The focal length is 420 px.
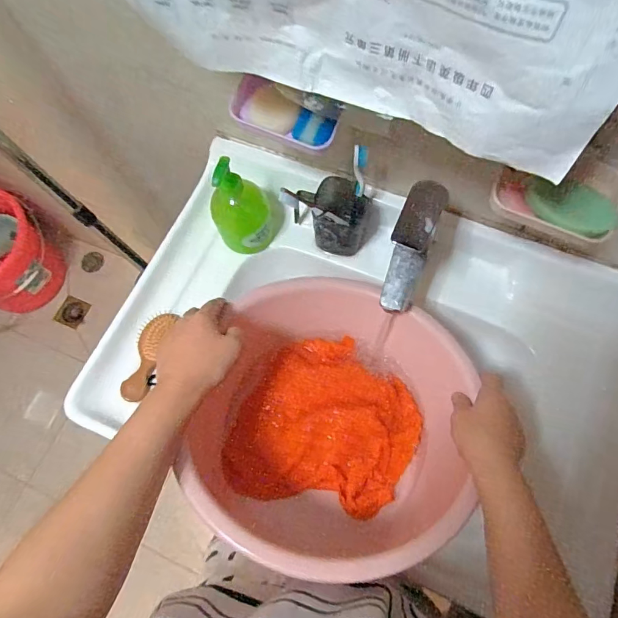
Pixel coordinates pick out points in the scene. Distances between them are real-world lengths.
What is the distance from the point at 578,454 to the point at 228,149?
658 mm

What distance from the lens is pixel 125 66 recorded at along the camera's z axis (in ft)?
2.727

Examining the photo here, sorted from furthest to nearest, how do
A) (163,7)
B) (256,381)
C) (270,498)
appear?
(256,381)
(270,498)
(163,7)

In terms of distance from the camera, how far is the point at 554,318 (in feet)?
1.942

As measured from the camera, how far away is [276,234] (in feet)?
2.155

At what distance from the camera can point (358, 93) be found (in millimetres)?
343

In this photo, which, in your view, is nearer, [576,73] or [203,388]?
[576,73]

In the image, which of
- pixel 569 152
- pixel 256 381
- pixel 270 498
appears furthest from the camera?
pixel 256 381

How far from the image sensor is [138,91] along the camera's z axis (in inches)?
34.46

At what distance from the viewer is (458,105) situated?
0.306 m

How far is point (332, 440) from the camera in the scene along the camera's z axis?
0.536 meters

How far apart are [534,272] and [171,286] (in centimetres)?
52.8

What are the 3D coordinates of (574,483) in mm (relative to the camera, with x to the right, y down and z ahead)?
(334, 221, 514)

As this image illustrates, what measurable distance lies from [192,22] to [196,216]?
1.040 ft

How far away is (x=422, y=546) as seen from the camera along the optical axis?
1.191ft

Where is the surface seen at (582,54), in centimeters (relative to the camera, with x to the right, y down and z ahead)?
(16.0, -14.8, 24.6)

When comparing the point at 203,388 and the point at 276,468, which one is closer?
the point at 203,388

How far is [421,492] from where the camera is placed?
20.01 inches

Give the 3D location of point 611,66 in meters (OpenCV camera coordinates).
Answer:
(0.177, -0.141, 0.245)

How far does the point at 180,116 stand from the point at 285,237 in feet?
1.576

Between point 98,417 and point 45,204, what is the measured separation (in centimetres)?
110.3

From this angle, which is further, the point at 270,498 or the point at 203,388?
the point at 270,498

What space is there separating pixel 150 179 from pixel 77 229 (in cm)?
64.6
